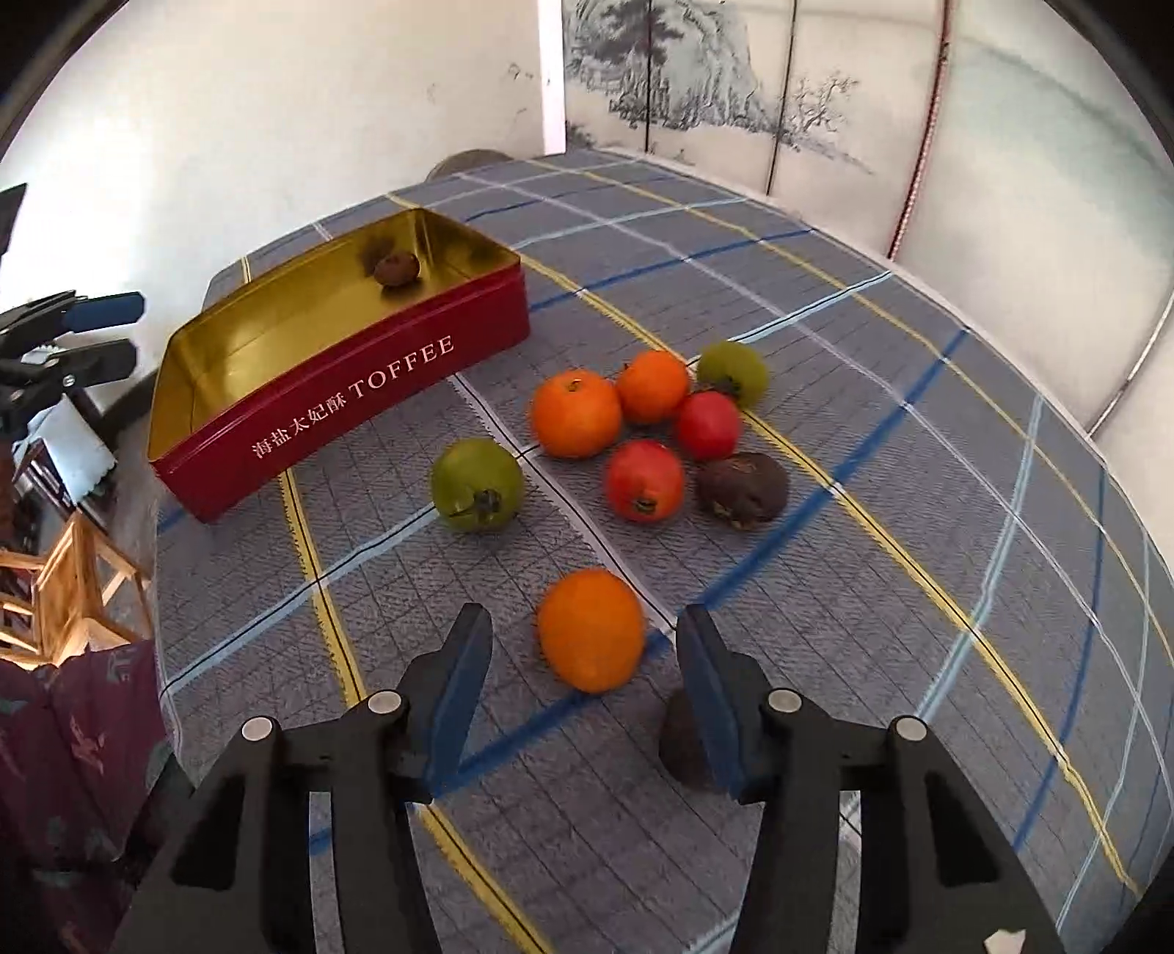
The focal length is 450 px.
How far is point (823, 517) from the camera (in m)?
0.184
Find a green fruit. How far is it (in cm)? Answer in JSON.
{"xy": [478, 485], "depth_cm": 16.0}
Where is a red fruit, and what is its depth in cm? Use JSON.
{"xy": [706, 432], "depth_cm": 18.6}
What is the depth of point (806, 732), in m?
0.061
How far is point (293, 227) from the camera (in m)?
1.172
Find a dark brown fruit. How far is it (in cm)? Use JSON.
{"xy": [743, 488], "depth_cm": 16.5}
